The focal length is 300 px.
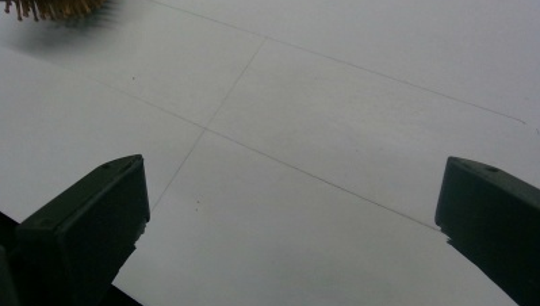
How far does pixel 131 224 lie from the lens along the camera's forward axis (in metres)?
0.084

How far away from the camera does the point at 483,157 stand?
18.7 centimetres

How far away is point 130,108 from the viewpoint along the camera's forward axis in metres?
0.213

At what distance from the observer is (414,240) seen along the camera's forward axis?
168 millimetres

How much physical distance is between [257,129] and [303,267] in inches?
3.63

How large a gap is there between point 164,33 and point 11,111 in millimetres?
131

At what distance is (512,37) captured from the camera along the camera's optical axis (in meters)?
0.226

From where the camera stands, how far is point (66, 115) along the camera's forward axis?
0.214 meters

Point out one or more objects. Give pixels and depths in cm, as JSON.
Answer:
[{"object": "hairbrush", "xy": [50, 3], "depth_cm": 22.7}]

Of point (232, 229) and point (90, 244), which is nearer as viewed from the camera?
point (90, 244)

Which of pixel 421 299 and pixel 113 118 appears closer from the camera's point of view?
pixel 421 299

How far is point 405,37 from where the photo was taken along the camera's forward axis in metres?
0.230

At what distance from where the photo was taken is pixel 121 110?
21.3cm

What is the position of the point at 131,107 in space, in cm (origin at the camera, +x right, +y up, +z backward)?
(-10.2, 3.4, -21.4)

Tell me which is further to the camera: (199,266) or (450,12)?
(450,12)

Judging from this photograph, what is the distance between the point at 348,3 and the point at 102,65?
0.210 m

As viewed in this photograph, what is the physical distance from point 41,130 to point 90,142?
0.042m

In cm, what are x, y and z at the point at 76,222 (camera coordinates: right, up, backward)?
(-4.1, -1.5, -6.1)
